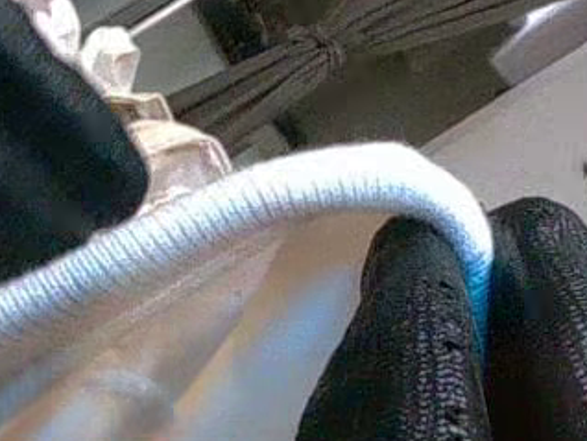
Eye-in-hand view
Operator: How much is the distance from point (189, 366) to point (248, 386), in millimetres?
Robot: 9 mm
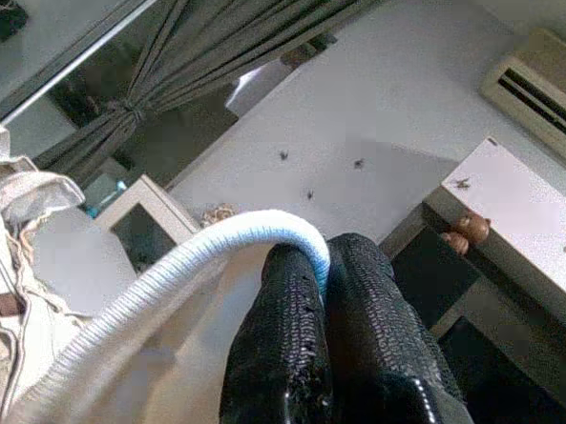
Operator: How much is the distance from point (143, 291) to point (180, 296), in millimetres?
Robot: 8 mm
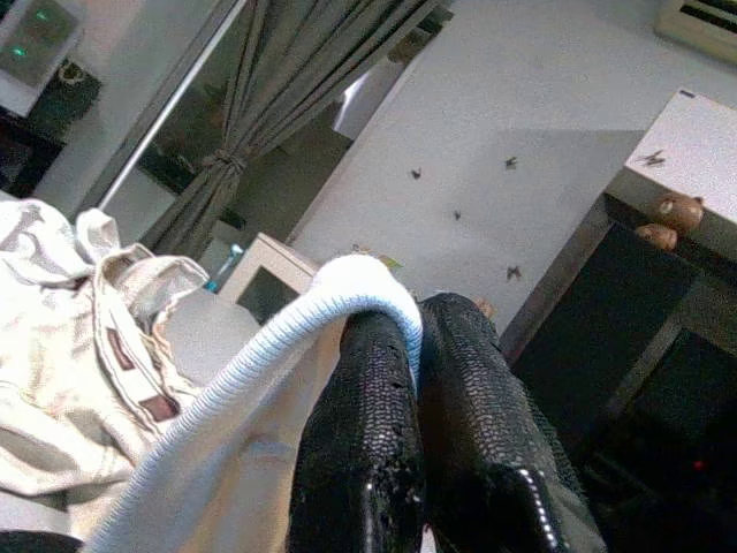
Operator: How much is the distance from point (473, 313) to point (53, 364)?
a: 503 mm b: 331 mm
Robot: a
